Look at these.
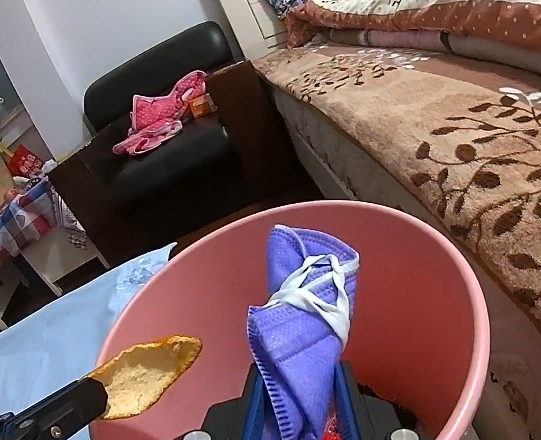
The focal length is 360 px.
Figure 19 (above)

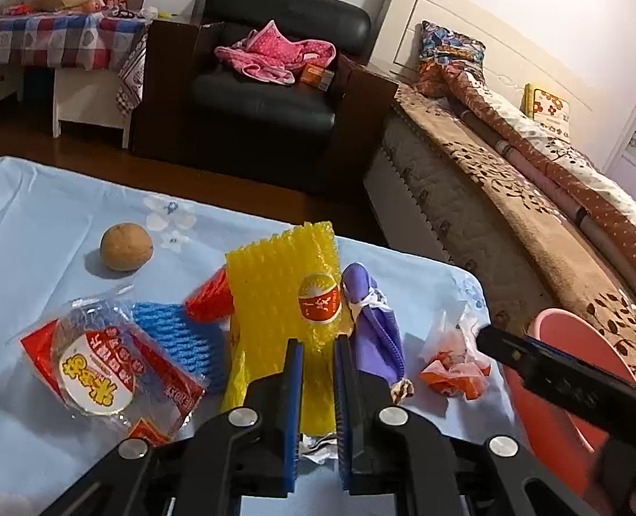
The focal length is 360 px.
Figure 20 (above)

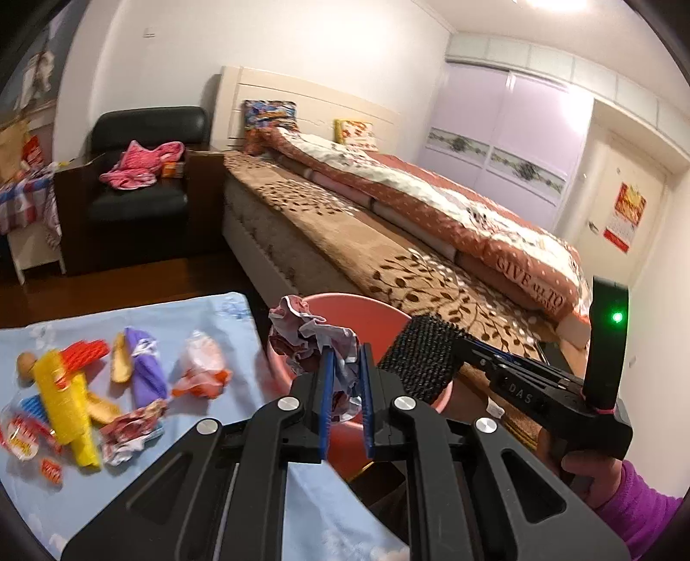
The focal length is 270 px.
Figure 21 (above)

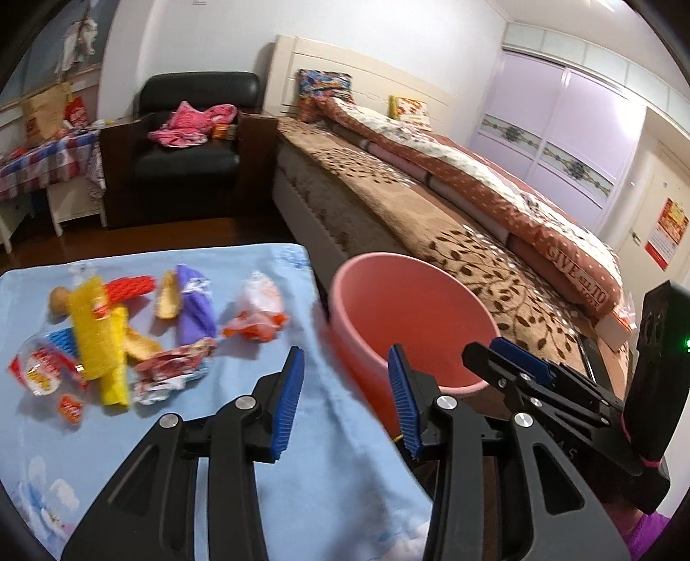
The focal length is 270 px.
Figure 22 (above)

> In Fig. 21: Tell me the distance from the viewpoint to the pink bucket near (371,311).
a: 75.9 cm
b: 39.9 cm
b
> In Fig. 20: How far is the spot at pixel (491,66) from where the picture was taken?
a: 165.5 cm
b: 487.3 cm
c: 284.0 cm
a
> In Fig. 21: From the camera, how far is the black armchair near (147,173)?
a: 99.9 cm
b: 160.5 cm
a
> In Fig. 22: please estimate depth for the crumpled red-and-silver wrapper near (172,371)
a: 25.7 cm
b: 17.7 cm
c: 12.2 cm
b
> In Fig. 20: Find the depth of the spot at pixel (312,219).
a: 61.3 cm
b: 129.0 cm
b
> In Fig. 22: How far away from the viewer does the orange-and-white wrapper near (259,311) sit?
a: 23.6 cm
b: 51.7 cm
a
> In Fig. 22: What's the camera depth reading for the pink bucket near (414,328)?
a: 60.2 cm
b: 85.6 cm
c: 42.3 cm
c
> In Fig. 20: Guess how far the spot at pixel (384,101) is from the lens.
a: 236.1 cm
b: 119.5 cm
b
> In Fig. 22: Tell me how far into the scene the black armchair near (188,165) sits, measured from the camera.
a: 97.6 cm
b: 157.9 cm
a
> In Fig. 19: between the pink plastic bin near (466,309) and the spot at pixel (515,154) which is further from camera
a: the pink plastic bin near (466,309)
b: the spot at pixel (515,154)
b
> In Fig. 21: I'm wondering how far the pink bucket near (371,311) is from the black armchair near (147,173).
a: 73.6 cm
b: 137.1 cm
b
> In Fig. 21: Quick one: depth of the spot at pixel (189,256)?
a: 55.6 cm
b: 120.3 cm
b
